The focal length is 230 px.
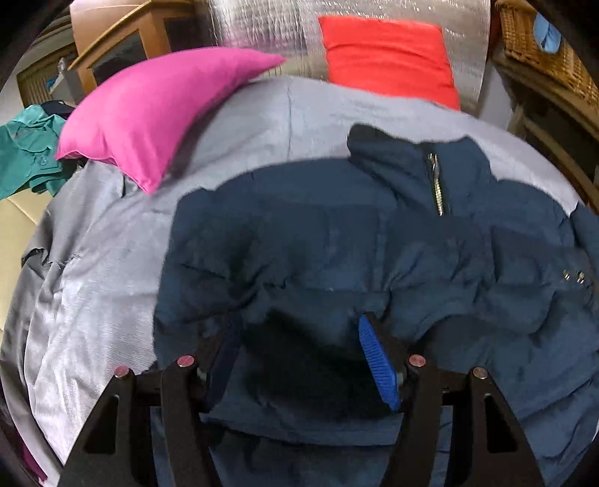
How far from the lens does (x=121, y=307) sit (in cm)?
17.9

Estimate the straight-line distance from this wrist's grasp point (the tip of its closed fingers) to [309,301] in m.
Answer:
0.012

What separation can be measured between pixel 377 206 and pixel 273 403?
0.172m

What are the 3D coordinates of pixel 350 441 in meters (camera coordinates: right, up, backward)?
(0.028, -0.103, -0.095)

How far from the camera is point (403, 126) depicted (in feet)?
1.049

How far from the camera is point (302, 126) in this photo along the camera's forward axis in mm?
326

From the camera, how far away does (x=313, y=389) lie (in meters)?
0.105

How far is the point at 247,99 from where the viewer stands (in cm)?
33.0

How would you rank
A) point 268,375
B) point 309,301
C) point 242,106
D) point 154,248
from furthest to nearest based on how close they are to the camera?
point 242,106 → point 154,248 → point 309,301 → point 268,375

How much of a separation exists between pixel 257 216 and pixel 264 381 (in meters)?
0.126

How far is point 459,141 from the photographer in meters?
0.197

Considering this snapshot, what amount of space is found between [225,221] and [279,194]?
63 mm

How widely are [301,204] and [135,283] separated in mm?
187

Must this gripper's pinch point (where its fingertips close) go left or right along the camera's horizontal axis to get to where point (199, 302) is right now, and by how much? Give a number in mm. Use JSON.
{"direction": "left", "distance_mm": 63}

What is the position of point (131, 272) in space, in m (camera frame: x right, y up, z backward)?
(-0.184, -0.016, -0.203)

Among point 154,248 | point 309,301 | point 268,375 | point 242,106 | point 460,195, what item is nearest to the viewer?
point 268,375

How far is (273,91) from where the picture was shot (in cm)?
33.5

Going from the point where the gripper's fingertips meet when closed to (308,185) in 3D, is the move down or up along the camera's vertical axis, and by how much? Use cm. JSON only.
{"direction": "up", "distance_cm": 10.2}

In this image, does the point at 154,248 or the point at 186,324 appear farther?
the point at 154,248

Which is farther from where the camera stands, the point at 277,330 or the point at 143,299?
the point at 143,299

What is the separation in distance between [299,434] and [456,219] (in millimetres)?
205

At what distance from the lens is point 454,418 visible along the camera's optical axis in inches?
2.18

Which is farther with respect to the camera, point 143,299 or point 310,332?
point 143,299

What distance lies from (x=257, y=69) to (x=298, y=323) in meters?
0.437

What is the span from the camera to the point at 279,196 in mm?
209

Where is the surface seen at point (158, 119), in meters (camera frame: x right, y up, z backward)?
(-0.185, 0.181, -0.219)

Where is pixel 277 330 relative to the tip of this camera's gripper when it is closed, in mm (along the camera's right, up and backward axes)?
(-13, -8, 2)
